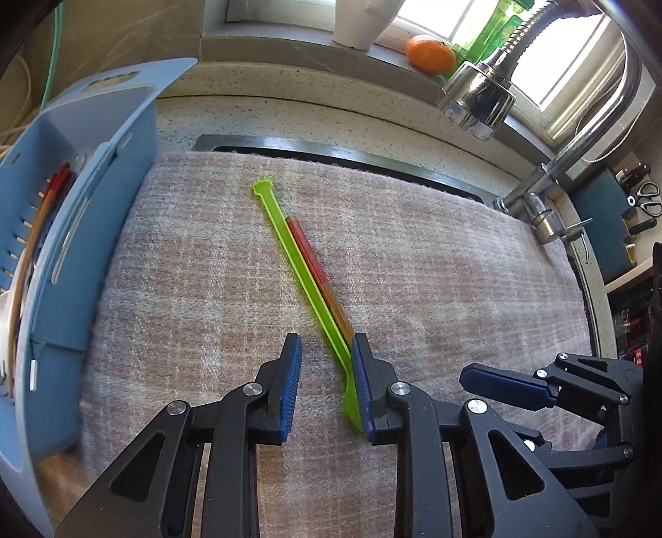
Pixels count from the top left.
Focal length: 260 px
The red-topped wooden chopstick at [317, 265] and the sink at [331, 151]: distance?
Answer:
~0.15m.
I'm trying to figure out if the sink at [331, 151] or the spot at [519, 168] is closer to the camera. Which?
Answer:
The sink at [331, 151].
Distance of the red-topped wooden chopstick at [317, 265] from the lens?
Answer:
~0.15m.
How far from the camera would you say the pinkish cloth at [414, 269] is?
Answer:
~0.17m.
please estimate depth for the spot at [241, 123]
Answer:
~0.23m.
